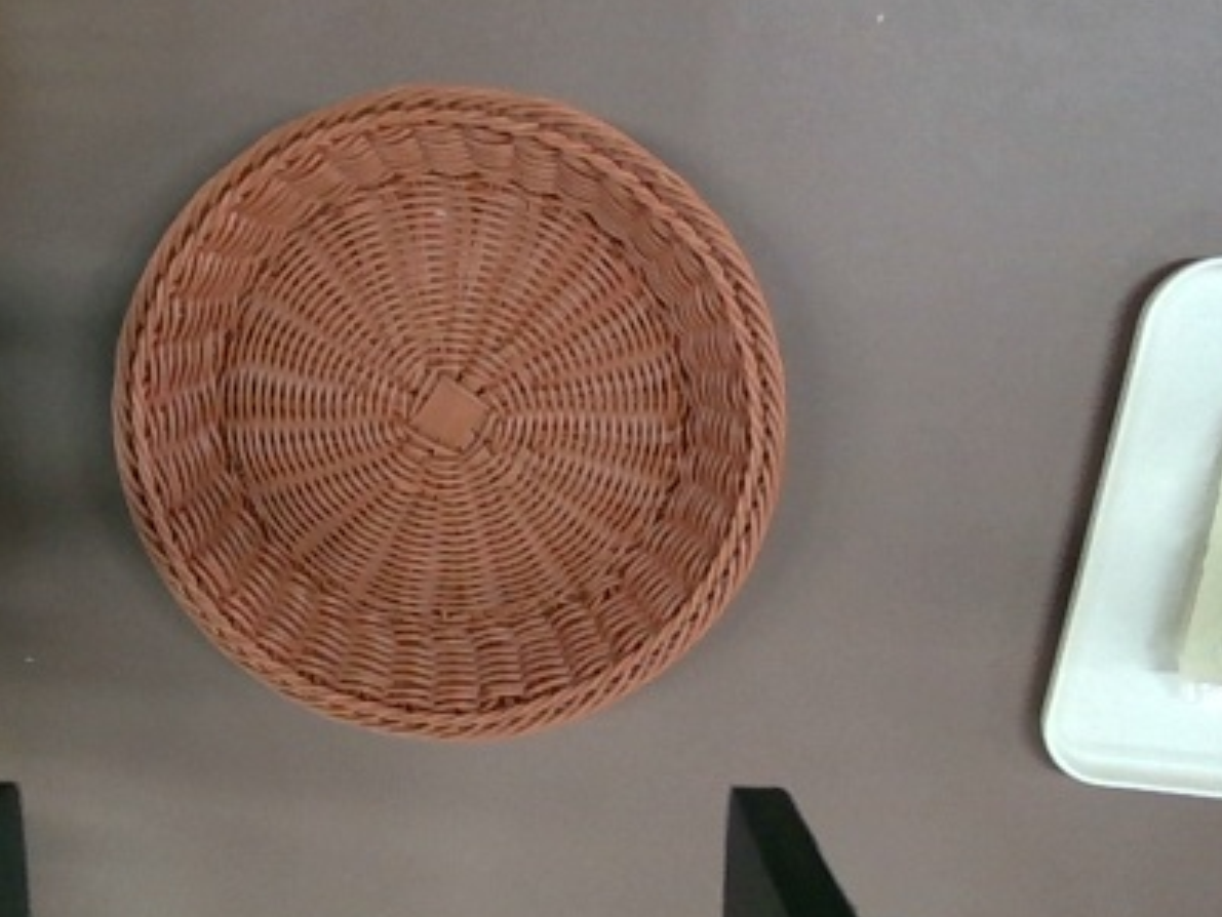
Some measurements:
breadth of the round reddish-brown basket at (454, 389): 29.0 cm.
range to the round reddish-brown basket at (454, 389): 55.5 cm.
